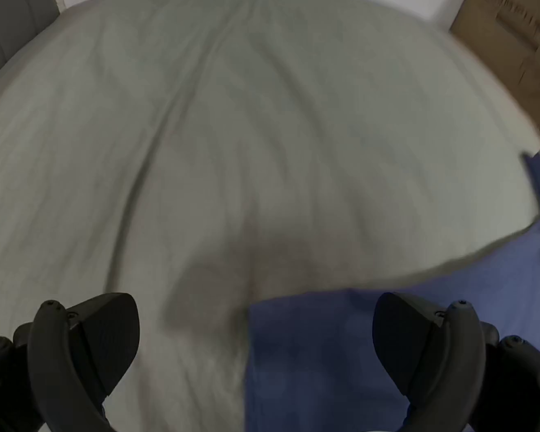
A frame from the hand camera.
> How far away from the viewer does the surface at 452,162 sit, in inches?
7.2 inches
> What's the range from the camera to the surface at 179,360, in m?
0.097 metres
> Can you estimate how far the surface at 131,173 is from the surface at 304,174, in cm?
11.8 centimetres
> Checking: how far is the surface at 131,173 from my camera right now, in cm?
13.6 centimetres
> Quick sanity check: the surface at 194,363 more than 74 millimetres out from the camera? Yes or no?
yes
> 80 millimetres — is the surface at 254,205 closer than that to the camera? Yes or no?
no
